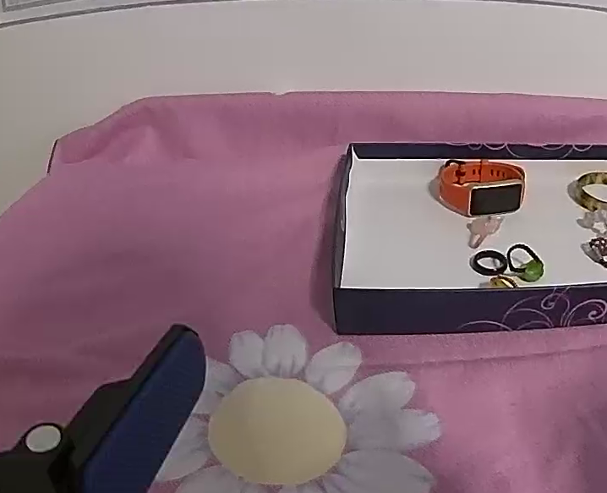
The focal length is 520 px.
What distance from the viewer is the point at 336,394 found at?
24.6 centimetres

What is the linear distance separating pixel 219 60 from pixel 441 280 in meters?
0.328

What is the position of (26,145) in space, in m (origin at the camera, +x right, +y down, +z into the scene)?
(-0.361, -0.113, 0.593)

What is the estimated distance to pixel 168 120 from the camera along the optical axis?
512 mm

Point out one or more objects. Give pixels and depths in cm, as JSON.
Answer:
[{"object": "pink flowered cloth", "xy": [205, 242], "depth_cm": 36.3}, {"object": "dark shallow box", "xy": [543, 305], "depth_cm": 25.3}, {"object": "orange watch", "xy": [479, 187], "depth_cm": 34.8}]

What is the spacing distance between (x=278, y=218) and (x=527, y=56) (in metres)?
0.290

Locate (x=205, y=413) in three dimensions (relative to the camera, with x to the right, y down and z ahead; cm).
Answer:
(-5.0, 8.0, 24.0)

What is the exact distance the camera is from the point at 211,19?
1.561 feet

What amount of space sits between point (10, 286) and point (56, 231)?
0.071 meters

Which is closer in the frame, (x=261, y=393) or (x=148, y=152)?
(x=261, y=393)

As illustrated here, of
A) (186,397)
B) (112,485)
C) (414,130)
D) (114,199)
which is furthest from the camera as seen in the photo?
(414,130)

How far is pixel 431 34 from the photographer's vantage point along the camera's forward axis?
0.450 m

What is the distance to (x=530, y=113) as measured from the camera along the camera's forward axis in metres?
0.453

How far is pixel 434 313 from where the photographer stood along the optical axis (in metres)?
0.264

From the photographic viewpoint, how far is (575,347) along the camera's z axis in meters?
0.248

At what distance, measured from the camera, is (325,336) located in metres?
0.280

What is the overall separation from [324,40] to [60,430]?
0.457 m

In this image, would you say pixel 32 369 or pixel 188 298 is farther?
pixel 188 298
